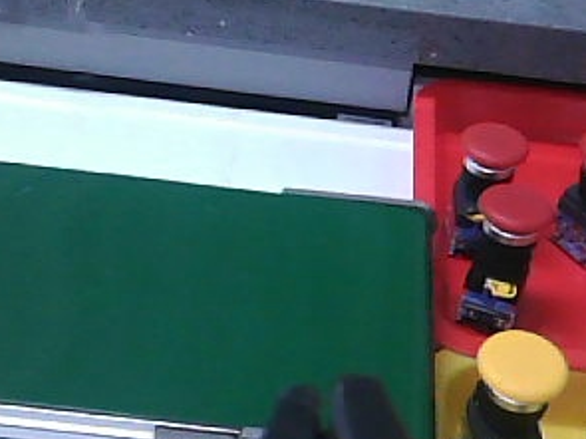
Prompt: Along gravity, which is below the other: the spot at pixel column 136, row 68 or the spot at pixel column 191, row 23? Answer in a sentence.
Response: The one that's lower is the spot at pixel column 136, row 68.

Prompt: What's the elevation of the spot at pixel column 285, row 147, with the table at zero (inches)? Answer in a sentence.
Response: The spot at pixel column 285, row 147 is 0.0 inches above the table.

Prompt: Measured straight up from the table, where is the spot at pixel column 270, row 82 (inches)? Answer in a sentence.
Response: Relative to the table, the height of the spot at pixel column 270, row 82 is 0.8 inches.

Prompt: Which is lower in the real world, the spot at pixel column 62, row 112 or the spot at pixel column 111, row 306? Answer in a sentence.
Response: The one that's lower is the spot at pixel column 62, row 112.

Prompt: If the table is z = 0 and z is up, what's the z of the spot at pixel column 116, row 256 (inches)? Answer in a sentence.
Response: The spot at pixel column 116, row 256 is 2.8 inches above the table.

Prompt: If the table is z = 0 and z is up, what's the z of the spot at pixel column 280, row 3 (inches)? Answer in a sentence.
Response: The spot at pixel column 280, row 3 is 3.5 inches above the table.

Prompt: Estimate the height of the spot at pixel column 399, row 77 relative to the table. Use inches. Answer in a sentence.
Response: Measured up from the table, the spot at pixel column 399, row 77 is at 1.4 inches.

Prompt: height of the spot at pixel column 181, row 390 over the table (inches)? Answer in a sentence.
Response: Measured up from the table, the spot at pixel column 181, row 390 is at 2.7 inches.

